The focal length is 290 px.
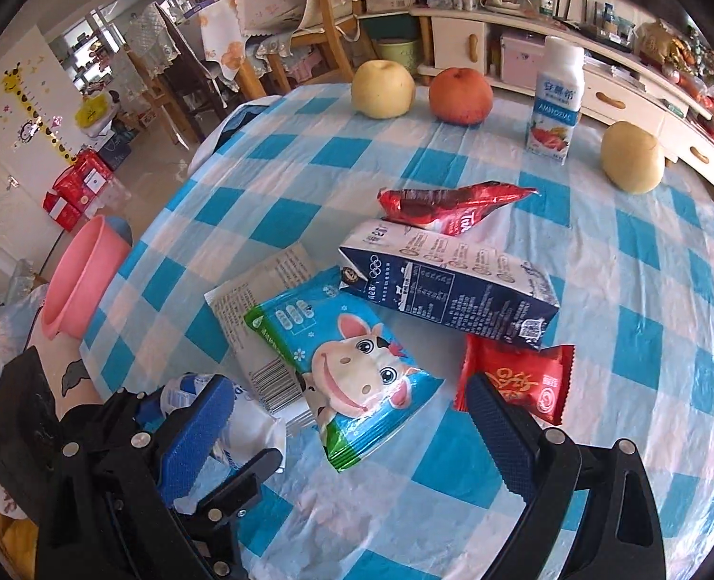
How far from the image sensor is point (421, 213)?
0.596ft

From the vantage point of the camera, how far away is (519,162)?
9.76 inches

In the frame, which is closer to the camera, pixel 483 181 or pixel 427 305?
pixel 427 305

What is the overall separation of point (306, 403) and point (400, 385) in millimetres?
62

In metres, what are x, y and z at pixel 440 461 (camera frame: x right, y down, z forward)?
(0.051, 0.103, 0.150)

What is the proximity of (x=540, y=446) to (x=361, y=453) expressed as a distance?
0.09 m

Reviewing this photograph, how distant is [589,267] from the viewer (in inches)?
7.13

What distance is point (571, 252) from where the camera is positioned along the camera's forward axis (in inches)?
7.54

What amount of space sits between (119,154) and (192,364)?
327.8 centimetres

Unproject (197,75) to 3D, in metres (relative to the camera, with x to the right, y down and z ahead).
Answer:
(-0.745, -1.021, 0.944)

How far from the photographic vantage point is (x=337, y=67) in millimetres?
1508

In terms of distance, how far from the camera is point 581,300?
0.17m

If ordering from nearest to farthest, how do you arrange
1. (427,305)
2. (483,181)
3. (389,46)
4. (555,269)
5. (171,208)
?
(427,305)
(555,269)
(483,181)
(171,208)
(389,46)

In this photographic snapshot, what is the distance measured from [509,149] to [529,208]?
90 mm

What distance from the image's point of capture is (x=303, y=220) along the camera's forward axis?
0.874 ft

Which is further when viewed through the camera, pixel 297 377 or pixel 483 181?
pixel 483 181

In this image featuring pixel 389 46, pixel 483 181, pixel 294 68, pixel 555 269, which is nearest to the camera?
pixel 555 269

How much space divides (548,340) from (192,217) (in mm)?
390

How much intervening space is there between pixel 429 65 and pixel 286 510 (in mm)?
1613

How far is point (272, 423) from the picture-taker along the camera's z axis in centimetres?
13.7

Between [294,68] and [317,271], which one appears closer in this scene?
[317,271]

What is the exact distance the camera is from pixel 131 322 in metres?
0.26

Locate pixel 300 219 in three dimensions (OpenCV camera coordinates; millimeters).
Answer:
(-53, -67, 268)
